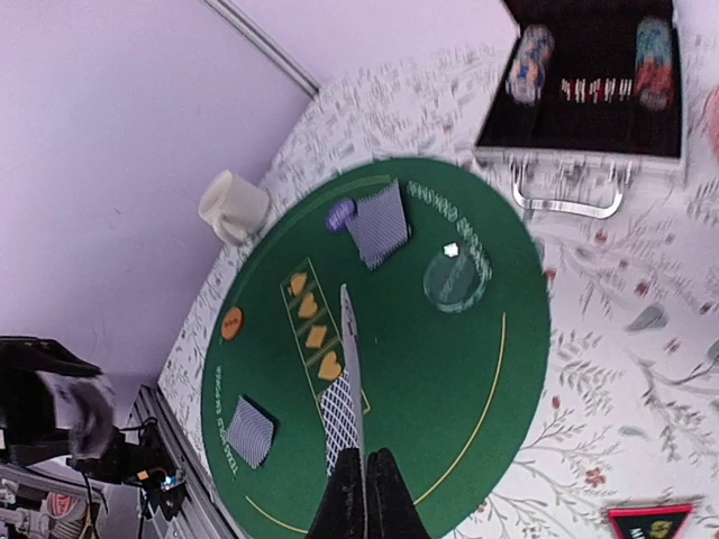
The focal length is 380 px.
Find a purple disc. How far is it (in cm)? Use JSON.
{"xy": [339, 213], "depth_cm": 48.3}
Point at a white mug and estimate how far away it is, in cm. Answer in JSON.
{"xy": [234, 206], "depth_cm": 58.2}
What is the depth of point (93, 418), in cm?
21.3
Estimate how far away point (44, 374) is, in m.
0.221
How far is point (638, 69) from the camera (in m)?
0.257
